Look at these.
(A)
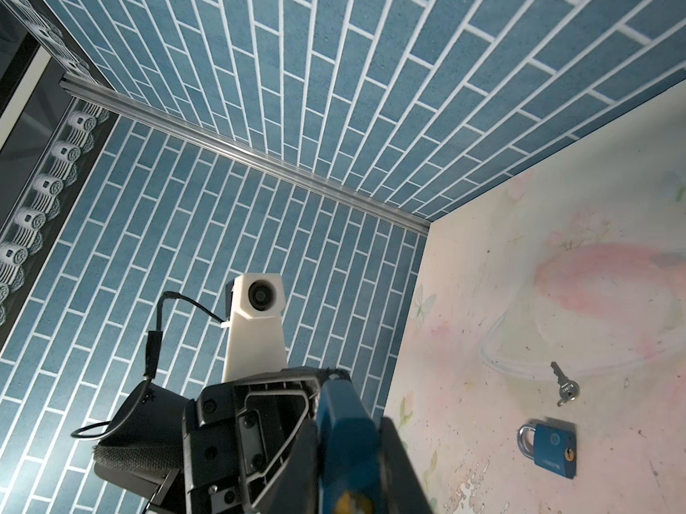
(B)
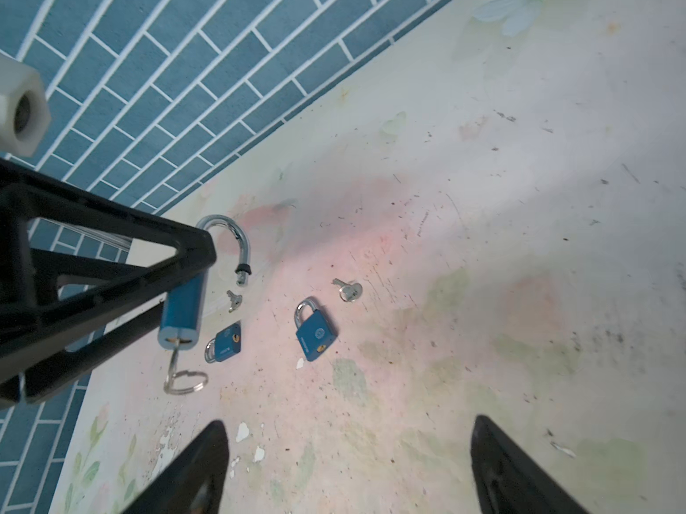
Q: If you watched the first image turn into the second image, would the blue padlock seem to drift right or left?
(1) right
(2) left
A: 2
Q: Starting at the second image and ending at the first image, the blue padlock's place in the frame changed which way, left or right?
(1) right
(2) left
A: 1
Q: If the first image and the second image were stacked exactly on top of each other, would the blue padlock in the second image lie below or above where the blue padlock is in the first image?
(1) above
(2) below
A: 1
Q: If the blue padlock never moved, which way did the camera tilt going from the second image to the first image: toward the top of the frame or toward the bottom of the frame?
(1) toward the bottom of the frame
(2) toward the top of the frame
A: 2
